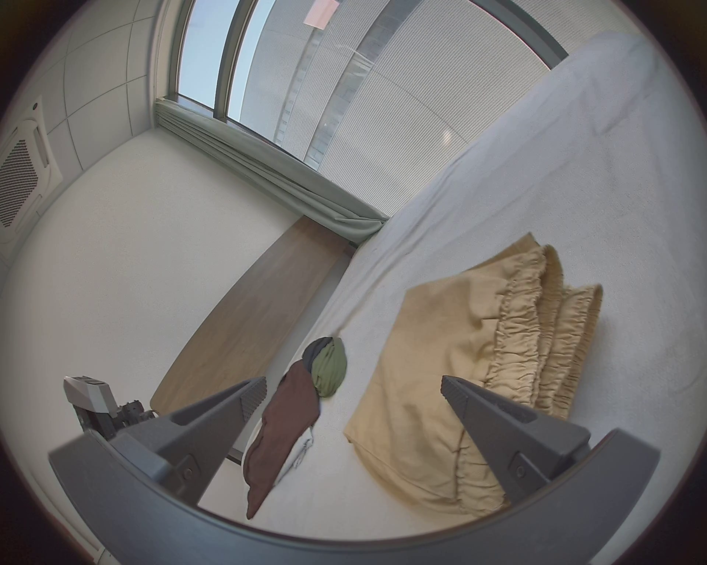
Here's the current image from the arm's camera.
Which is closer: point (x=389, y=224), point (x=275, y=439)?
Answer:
point (x=275, y=439)
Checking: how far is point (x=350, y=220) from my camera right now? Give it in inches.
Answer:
46 in
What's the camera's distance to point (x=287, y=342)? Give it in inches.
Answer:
37 in
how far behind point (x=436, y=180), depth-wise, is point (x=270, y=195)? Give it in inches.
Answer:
21 in
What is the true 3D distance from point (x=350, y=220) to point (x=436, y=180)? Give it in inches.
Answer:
23 in
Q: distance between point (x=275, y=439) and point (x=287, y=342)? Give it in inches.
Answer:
24 in
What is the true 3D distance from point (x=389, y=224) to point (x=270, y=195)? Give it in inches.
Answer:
36 in
